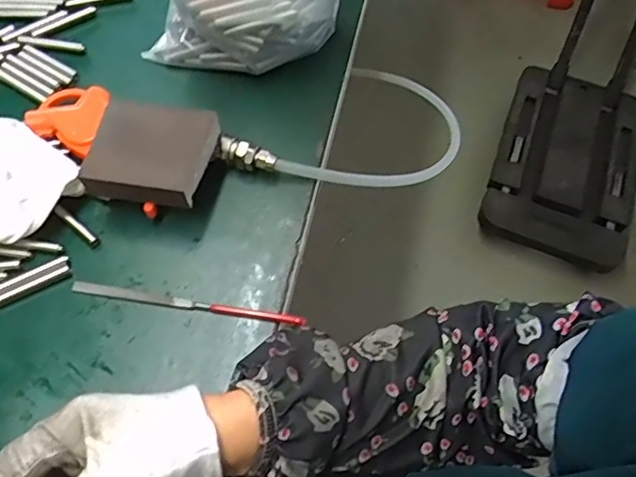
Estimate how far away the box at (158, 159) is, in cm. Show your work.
Edge pixels: (96, 134), (221, 152)
Actual size ≈ 9.0 cm
Size in pixels = √((221 − 96)² + (152 − 134)²) = 126 px
Focal length ≈ 560 px
Distance = focal length × actual size ÷ size in pixels = 560 × 9.0 ÷ 126 = 40.0 cm
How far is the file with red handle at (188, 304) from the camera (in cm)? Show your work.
Edge pixels: (72, 285), (305, 322)
Actual size ≈ 16.0 cm
Size in pixels = √((305 − 72)² + (322 − 285)²) = 236 px
Distance = focal length × actual size ÷ size in pixels = 560 × 16.0 ÷ 236 = 38.0 cm
